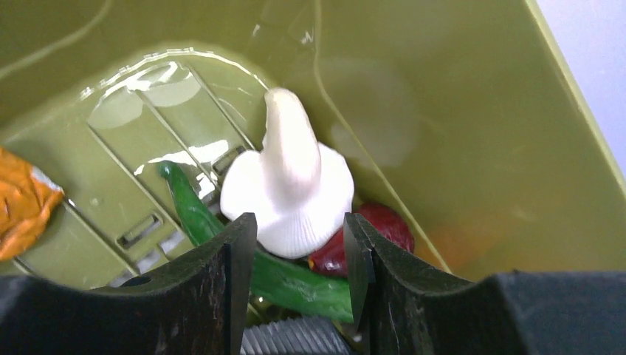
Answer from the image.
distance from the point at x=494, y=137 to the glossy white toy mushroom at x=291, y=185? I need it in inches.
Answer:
3.9
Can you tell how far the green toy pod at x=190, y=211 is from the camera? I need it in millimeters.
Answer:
167
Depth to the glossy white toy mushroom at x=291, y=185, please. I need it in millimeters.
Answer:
177
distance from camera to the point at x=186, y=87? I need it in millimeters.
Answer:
188
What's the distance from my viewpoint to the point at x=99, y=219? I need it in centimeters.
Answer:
16.8
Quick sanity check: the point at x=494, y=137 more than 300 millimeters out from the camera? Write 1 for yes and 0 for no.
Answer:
0
